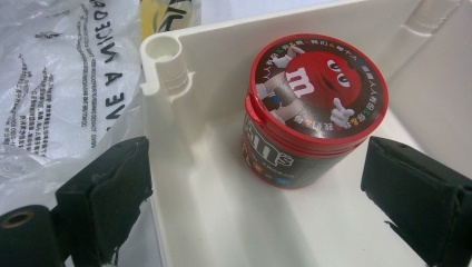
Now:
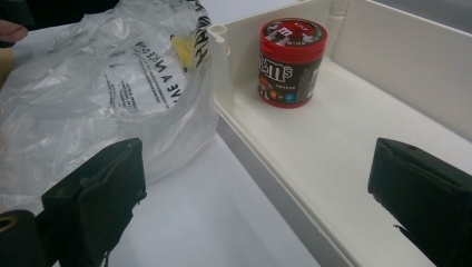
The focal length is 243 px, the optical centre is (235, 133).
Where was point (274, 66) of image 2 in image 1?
[262, 141]
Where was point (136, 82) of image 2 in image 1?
[64, 77]
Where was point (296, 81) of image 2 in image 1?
[298, 172]
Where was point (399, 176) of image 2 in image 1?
on the gripper
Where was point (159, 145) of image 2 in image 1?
out of view
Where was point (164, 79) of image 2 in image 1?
[107, 79]
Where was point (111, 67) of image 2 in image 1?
[38, 38]
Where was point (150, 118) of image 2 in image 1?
[28, 189]
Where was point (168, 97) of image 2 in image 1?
[102, 118]
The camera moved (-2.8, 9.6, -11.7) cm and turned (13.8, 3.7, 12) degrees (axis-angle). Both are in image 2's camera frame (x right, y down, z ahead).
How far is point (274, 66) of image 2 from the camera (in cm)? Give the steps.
Match in image 1: (262, 141)
Lens distortion: small
Corrected for the turn = (262, 141) rotated by (-13.8, -3.7, -12) degrees = (254, 196)
Parallax in y = 196 - 66 = 130 px
Pixels from centre = 196 - 133 = 63 px
Depth = (focal length × move down - pixels from centre × move ahead) / parallax = (243 × 9.6 - 63 × (-11.7)) / 130 = (2332.8 - (-737.1)) / 130 = 3069.9 / 130 = 23.6 cm
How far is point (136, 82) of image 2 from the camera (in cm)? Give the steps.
Match in image 1: (64, 77)
Lens distortion: small
Corrected for the turn = (64, 77) rotated by (-13.8, -3.7, -12) degrees = (39, 174)
Parallax in x = 39 - 136 = -97 px
Pixels from centre = 39 - 235 = -196 px
Depth = (focal length × move right - pixels from centre × move ahead) / parallax = (243 × (-2.8) - (-196) × (-11.7)) / (-97) = (-680.4 - 2293.2) / (-97) = -2973.6 / (-97) = 30.7 cm
